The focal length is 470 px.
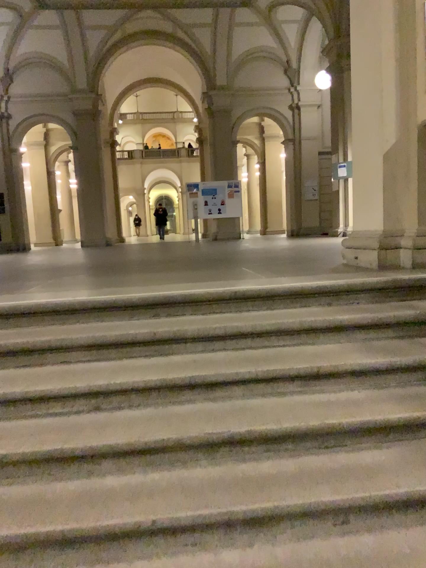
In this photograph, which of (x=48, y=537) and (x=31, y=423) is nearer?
(x=48, y=537)

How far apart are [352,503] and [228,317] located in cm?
121

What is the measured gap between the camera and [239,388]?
223 centimetres

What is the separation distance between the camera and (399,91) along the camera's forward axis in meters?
3.42

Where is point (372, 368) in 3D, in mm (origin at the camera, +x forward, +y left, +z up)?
(2328, -794, -448)

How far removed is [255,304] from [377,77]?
207 centimetres

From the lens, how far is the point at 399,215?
347 centimetres

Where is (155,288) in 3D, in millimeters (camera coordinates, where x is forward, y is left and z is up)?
(2971, 358, -67)

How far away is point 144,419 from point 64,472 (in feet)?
1.22

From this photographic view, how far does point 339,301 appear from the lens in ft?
9.13

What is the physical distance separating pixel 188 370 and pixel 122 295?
2.60 ft

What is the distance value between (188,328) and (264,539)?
1.18 meters

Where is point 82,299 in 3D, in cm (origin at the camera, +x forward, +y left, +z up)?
(280, 77, -13)

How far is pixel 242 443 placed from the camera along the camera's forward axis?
2.00 meters

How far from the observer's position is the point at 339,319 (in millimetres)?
2570

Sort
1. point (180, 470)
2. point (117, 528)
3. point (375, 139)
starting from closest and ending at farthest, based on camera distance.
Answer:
point (117, 528)
point (180, 470)
point (375, 139)

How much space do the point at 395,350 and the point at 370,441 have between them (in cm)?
55

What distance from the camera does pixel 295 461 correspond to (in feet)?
6.16

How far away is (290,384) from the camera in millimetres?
2260

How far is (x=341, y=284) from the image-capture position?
2.87 m

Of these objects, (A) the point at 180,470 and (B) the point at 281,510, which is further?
(A) the point at 180,470

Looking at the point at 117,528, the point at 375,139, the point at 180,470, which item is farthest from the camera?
the point at 375,139
